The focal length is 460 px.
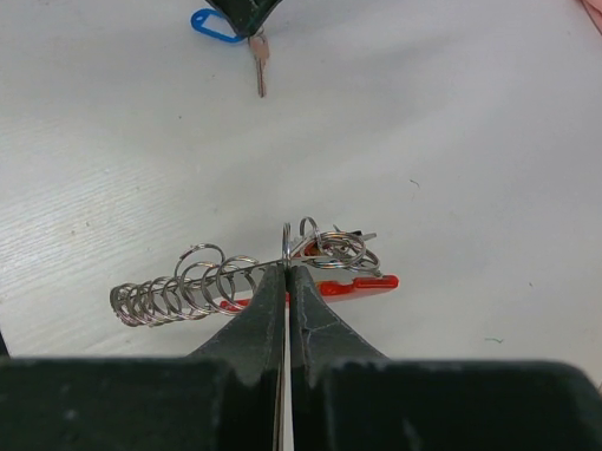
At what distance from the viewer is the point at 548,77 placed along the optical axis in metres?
0.428

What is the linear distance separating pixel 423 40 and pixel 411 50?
0.017 meters

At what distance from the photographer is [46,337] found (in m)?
0.279

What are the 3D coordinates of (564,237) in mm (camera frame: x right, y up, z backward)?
(224, -11, -391)

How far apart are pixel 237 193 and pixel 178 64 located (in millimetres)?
108

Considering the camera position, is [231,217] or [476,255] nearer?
[231,217]

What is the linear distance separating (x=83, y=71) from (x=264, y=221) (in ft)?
0.548

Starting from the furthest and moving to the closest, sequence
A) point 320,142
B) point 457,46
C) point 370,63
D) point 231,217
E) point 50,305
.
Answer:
1. point 457,46
2. point 370,63
3. point 320,142
4. point 231,217
5. point 50,305

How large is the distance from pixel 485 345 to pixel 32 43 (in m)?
0.396

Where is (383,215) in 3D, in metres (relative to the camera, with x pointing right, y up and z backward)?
(0.063, 0.008, -0.353)

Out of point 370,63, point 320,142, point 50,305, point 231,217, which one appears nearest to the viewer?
point 50,305

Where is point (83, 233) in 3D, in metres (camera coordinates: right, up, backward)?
(-0.142, -0.005, -0.297)

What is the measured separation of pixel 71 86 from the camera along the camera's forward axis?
1.040ft

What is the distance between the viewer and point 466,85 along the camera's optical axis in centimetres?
40.2

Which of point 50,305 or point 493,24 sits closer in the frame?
point 50,305

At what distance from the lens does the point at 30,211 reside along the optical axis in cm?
29.3

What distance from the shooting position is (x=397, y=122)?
376 millimetres

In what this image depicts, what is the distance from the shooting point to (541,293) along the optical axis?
0.373m

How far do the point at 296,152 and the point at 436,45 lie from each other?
0.170 metres

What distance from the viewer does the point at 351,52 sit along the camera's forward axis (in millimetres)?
380

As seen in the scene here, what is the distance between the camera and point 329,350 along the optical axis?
0.082 metres

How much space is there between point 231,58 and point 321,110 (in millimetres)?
80

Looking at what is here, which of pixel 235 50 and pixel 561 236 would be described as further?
pixel 561 236
